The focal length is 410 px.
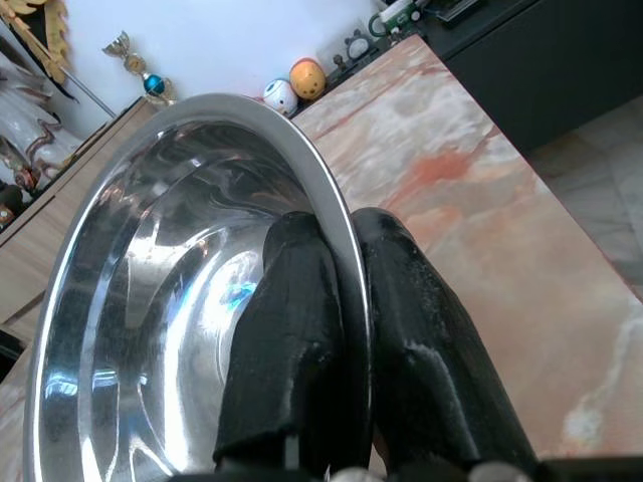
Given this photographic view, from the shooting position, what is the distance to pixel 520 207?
9.78 inches

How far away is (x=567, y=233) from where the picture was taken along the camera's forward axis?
215 millimetres

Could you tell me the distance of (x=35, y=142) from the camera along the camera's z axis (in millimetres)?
1143

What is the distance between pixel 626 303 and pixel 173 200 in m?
0.196

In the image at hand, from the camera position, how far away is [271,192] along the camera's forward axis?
0.138 m

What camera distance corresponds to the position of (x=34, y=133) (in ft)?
3.754

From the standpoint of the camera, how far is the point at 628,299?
17.3 centimetres

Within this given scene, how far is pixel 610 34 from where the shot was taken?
810 millimetres

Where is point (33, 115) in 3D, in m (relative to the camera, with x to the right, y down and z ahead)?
(-0.802, -0.344, 1.149)

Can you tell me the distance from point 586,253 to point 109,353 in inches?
8.94

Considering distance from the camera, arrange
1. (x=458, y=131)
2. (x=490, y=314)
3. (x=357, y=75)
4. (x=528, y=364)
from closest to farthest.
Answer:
(x=528, y=364), (x=490, y=314), (x=458, y=131), (x=357, y=75)

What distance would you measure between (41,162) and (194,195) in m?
1.254

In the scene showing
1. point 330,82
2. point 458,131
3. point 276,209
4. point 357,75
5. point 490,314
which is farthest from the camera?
point 330,82

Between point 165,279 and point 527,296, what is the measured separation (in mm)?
176

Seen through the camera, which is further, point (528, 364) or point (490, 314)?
point (490, 314)

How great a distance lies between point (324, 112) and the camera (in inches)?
26.28

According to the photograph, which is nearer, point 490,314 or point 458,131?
point 490,314

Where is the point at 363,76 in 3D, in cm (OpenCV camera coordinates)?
(7.7, -26.1, 65.7)

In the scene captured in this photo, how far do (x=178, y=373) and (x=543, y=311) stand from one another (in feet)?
0.558

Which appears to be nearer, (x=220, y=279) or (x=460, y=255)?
(x=220, y=279)

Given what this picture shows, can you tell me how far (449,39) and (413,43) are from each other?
28.5cm

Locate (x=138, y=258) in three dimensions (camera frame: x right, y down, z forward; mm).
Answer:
(-74, 9, 168)

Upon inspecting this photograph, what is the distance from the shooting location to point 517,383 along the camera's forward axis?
7.07 inches
